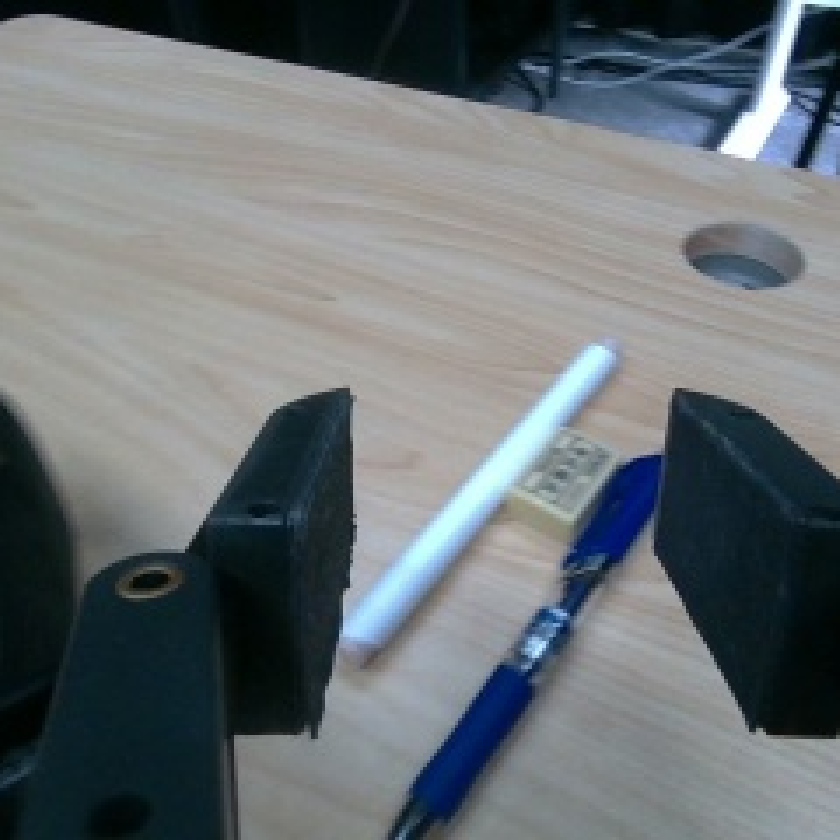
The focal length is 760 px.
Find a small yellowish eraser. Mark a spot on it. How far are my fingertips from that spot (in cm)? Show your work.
Where the fingertips would meet: pixel (493, 463), depth ~ 11.2 cm
Small yellowish eraser: pixel (554, 495), depth ~ 22.4 cm
Ahead = object depth - fingertip depth = 22.4 - 11.2 = 11.2 cm
Right of the fingertips ~ 2.7 cm
Down from the fingertips ~ 1.6 cm
Straight-line distance = sqrt(ahead**2 + right**2 + down**2) = sqrt(11.2**2 + 2.7**2 + 1.6**2) = 11.6 cm
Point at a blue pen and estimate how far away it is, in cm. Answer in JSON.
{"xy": [628, 505], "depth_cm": 22.4}
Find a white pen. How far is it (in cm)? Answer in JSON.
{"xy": [411, 579], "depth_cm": 20.8}
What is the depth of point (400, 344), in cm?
29.2
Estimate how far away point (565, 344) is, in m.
0.288
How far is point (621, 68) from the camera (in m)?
1.815
